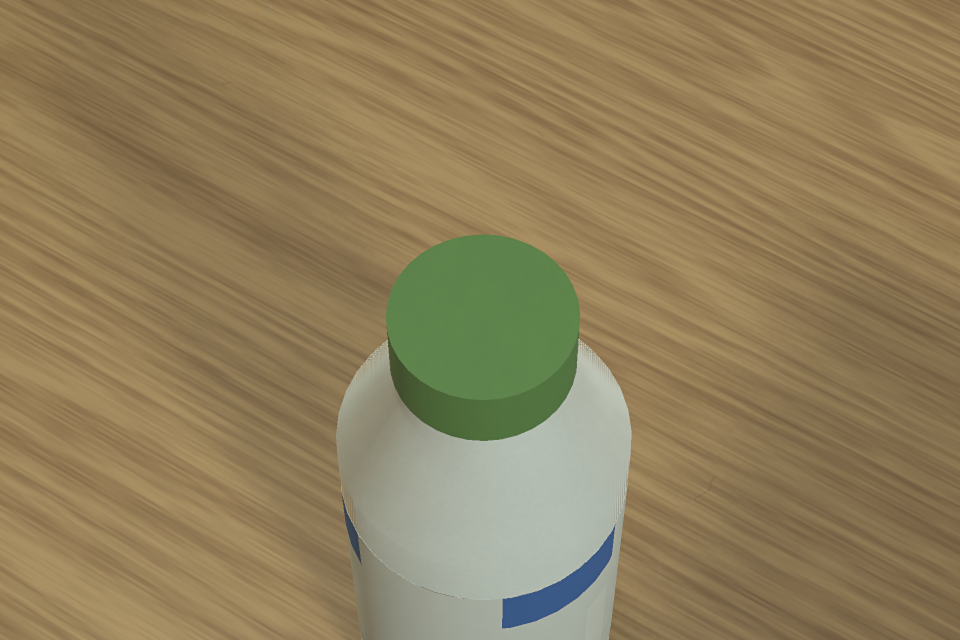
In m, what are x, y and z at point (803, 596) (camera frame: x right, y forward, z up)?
(0.067, 0.441, -0.057)

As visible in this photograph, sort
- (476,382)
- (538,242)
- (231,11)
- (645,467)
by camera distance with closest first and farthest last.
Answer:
(476,382) < (645,467) < (538,242) < (231,11)

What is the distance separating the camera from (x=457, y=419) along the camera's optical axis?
32.9 centimetres

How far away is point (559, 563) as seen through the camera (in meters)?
0.356

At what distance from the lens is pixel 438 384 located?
0.324 meters

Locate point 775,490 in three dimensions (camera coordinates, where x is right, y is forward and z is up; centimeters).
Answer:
(6.3, 45.4, -3.6)

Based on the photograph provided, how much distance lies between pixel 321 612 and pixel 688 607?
0.075 metres

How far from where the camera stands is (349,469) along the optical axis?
14.04 inches

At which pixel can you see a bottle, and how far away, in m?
(484, 456), 0.338 m

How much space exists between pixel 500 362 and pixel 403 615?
70 mm

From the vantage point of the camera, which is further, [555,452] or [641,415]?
[641,415]

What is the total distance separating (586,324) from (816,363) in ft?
0.168

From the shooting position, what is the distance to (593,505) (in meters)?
0.352

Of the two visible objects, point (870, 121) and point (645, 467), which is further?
point (870, 121)

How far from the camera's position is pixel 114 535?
1.474 feet

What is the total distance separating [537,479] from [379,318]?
0.461 ft

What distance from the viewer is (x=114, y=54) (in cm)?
51.6

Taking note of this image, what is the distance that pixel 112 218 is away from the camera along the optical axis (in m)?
0.491
